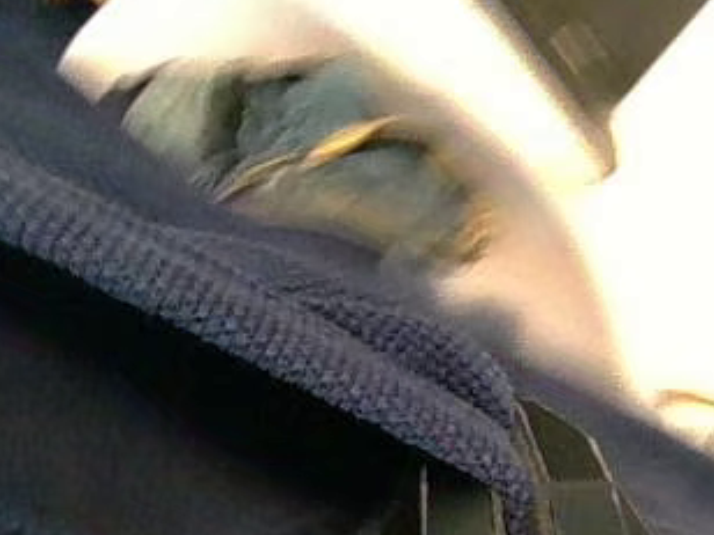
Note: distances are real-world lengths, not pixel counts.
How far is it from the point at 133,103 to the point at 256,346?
57.8 centimetres

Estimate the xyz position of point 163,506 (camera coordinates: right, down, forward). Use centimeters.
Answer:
(-2.0, 2.5, 9.6)

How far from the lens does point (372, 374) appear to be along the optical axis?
0.266ft

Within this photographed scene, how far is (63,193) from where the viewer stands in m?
0.079

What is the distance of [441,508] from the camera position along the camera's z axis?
7.7 cm

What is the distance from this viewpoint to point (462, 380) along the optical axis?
89mm

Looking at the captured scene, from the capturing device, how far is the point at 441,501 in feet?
0.253

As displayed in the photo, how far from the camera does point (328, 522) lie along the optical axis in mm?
101

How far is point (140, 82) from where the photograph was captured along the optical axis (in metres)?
0.653

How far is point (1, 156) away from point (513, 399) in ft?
0.168

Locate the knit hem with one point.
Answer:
(142, 281)

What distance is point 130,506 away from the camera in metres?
0.094

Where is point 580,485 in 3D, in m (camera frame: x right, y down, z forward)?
(0.020, 0.019, 0.082)
